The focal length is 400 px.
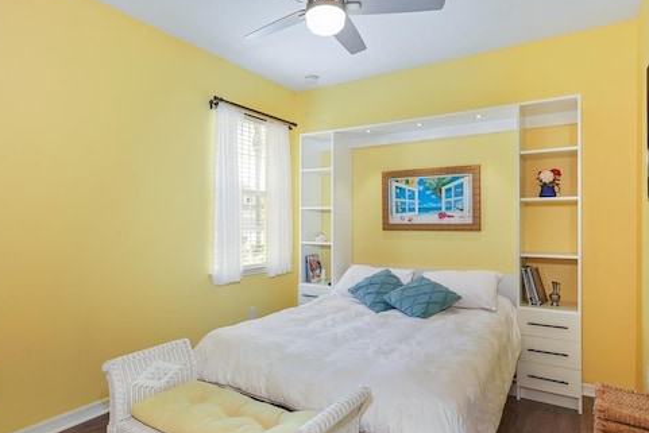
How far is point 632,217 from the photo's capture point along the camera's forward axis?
2827 millimetres

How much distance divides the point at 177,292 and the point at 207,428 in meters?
1.88

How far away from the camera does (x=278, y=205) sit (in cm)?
408

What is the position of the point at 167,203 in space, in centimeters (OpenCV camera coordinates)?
(-125, -10, 316)

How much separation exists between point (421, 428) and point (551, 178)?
229 cm

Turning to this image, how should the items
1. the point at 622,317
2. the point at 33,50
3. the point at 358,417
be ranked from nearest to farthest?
the point at 358,417 → the point at 33,50 → the point at 622,317

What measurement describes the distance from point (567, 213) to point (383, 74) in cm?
210

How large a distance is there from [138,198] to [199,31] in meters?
1.38

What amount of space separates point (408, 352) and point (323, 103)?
3.08m

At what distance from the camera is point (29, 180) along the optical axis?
237cm

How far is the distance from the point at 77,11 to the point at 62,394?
2.46 m

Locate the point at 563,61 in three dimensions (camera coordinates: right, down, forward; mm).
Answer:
(1874, -1213, 3127)

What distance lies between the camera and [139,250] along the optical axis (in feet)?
9.68

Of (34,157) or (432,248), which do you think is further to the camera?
(432,248)

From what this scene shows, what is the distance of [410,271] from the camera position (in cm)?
347

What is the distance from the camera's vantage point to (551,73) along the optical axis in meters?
3.18

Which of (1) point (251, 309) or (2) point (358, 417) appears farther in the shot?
(1) point (251, 309)

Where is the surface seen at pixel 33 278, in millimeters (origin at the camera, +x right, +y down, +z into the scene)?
(-1745, 375, 2369)

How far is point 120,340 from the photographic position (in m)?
2.81

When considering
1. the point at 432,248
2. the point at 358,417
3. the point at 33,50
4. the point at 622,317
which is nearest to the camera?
the point at 358,417

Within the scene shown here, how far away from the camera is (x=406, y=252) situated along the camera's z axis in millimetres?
3841

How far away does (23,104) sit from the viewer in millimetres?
2355

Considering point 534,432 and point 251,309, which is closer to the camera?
point 534,432
